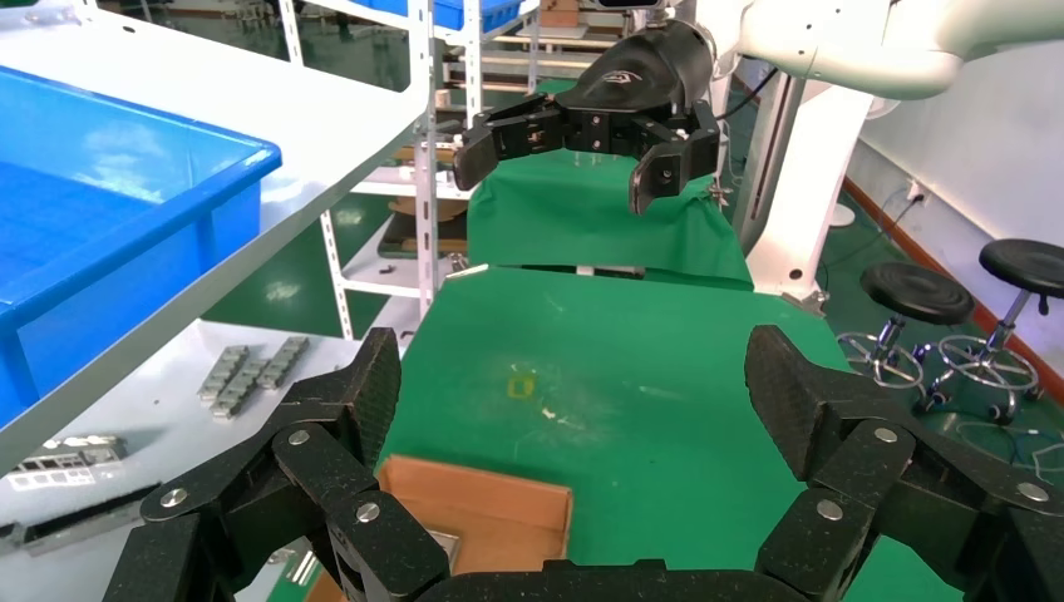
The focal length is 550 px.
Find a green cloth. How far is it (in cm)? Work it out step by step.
Position in the image: (552, 218)
Edge pixels: (471, 201), (730, 227)
Span in pixels = √((730 − 471)² + (227 − 201)²) = 260 px
Physical span ≈ 63.6 cm
Depth = focal length × physical span / span in pixels = 550 × 63.6 / 260 = 134.5 cm
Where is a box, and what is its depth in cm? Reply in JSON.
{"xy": [131, 181], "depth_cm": 39.5}
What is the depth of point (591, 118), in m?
0.333
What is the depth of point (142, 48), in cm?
64.0
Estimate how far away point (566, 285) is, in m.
0.872
